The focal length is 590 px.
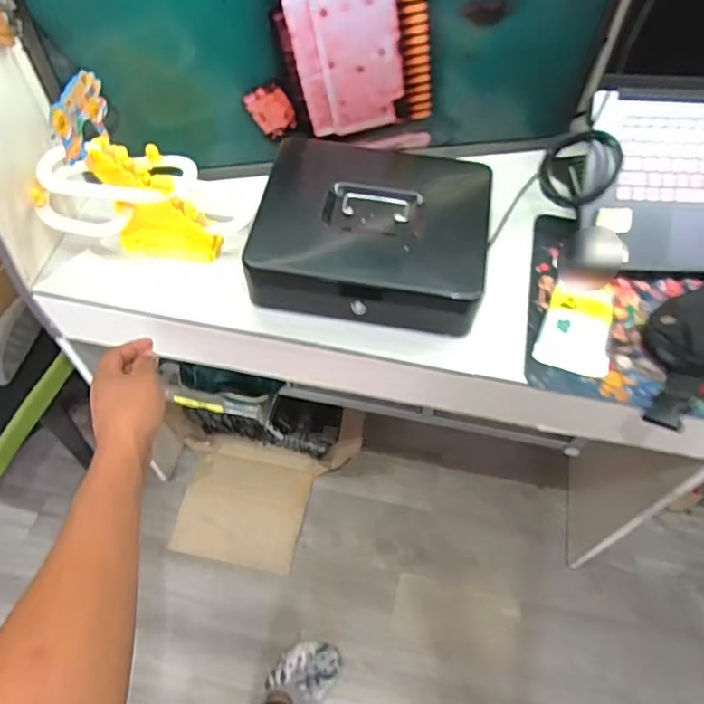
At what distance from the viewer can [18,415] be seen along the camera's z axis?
1047mm

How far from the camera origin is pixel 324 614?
4.295 ft

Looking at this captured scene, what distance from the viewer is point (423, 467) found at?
4.644ft

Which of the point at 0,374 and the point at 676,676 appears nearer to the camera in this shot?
the point at 0,374

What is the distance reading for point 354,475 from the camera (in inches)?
55.87

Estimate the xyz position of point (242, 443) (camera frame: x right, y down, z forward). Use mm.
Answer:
(-271, 228, 1473)

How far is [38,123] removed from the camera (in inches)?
28.36

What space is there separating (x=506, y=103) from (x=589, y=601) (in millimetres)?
1049

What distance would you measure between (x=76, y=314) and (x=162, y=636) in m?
0.770

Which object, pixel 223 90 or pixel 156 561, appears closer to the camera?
pixel 223 90

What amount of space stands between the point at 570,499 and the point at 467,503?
0.255 metres

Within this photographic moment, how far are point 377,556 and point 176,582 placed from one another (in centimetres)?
45.4

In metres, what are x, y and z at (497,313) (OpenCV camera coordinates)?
(0.191, -0.051, 0.779)

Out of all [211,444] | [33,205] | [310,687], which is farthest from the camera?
[211,444]

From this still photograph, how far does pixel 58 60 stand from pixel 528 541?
1.269 m

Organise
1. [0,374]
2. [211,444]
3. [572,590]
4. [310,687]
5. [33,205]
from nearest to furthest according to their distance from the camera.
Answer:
[33,205], [0,374], [310,687], [572,590], [211,444]

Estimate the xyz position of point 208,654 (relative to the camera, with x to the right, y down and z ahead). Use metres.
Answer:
(-0.305, 0.643, 1.258)

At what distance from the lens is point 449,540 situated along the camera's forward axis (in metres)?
1.369

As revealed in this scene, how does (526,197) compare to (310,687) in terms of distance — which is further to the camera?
(310,687)

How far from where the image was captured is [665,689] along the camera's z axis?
47.77 inches

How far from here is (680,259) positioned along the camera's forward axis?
776 mm

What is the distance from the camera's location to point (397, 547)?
137.4 cm

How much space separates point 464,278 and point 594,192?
0.225m
